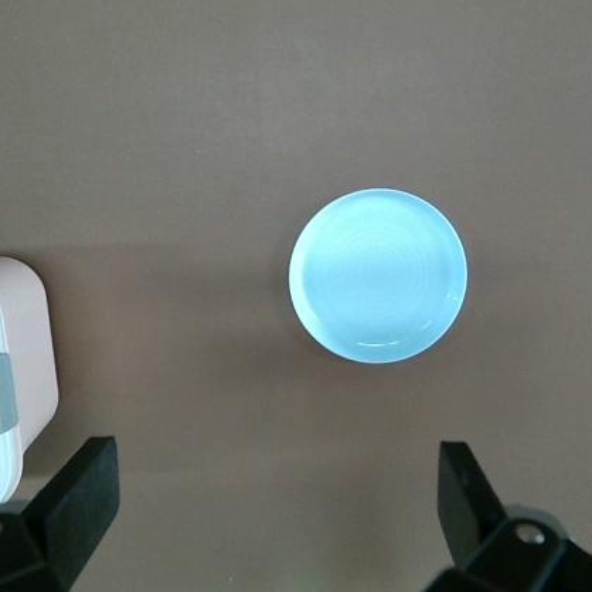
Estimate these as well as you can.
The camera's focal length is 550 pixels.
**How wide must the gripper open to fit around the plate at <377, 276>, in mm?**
183 mm

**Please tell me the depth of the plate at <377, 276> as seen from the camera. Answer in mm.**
579 mm

